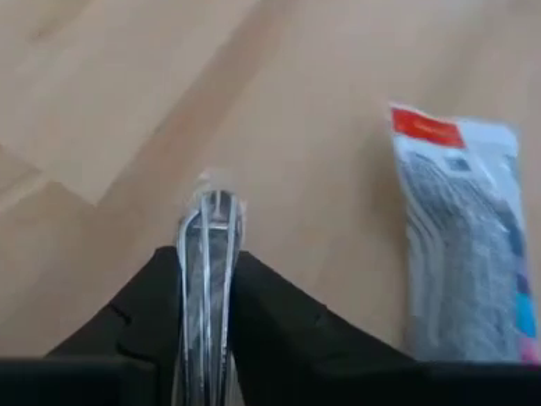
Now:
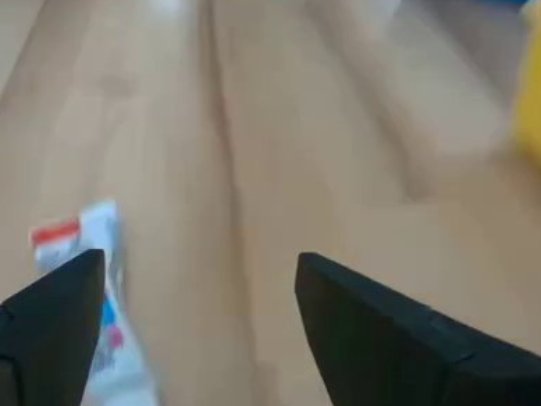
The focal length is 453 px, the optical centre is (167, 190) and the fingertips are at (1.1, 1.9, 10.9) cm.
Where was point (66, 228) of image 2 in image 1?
[442, 134]
